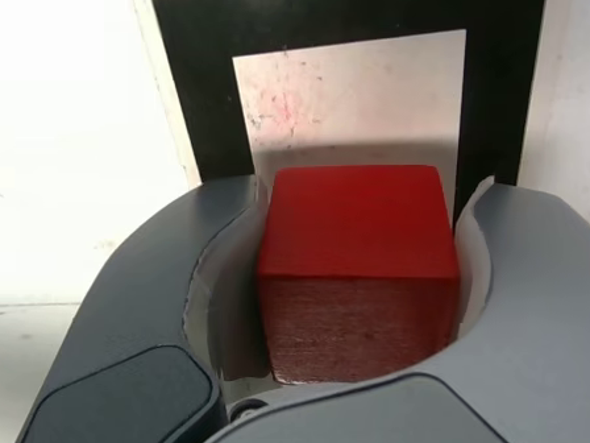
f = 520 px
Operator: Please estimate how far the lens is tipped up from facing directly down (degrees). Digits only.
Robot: 37
